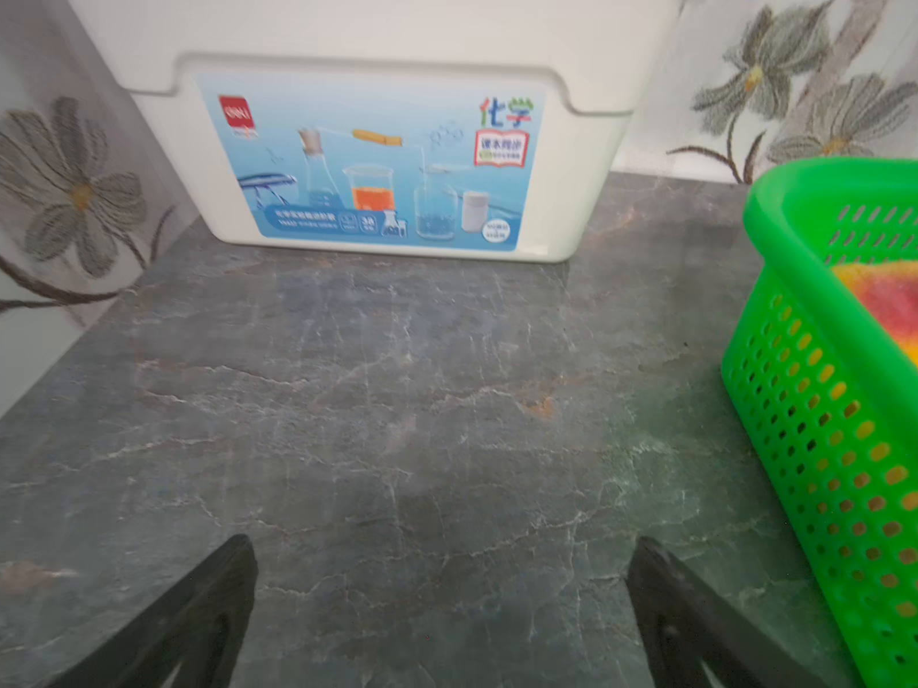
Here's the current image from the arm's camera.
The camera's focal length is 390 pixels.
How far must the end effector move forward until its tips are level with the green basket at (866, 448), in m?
about 0.038 m

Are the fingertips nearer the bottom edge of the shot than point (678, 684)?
no

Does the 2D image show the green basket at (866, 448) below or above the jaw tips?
above

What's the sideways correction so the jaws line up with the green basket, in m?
right: 0.146 m

